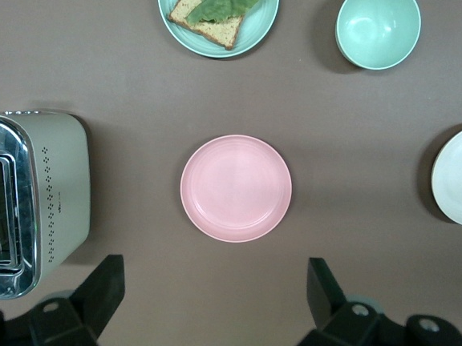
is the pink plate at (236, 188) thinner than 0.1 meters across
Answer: No.
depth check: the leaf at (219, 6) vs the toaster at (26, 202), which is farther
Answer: I think the leaf.
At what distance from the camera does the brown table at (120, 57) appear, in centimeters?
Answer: It's about 54.1 centimeters away.
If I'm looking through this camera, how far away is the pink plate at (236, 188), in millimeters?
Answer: It's roughly 578 millimeters from the lens.
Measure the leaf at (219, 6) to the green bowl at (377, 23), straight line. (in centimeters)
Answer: Just about 27.1 centimeters.
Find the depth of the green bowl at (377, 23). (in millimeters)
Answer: Around 528 millimeters.
